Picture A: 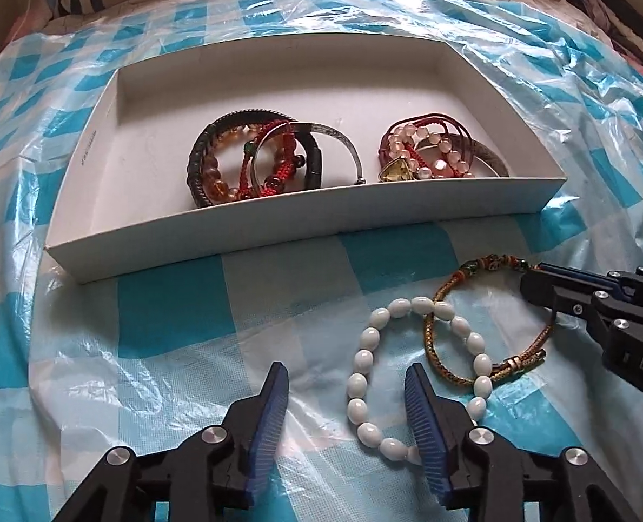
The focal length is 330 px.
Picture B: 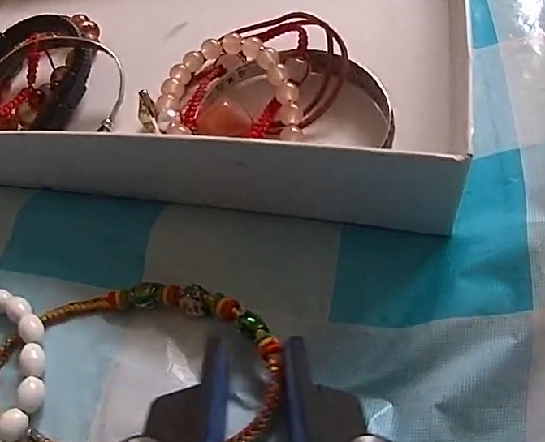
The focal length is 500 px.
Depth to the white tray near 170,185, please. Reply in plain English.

14.7 cm.

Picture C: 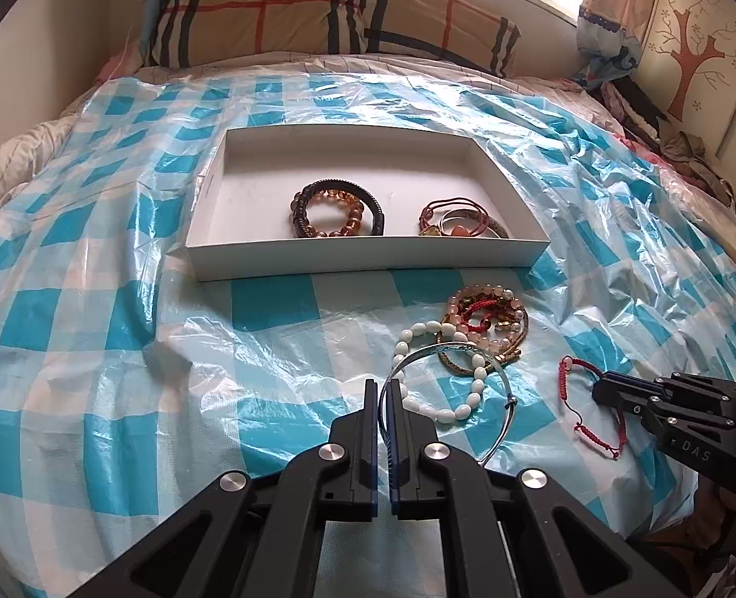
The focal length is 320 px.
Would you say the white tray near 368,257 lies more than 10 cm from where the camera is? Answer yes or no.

yes

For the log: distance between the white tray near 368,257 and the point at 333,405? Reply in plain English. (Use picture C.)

They're about 10.7 cm apart.

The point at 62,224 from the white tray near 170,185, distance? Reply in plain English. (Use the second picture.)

Estimated: 4.4 cm.

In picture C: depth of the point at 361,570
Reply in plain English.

It's about 8.8 cm away.

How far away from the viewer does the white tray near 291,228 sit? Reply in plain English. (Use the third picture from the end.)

Maybe 15.1 cm.

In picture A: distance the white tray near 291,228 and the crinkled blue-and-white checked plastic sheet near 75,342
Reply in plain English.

Around 11.5 cm.

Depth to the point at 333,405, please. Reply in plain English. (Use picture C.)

It's roughly 15.5 cm from the lens.

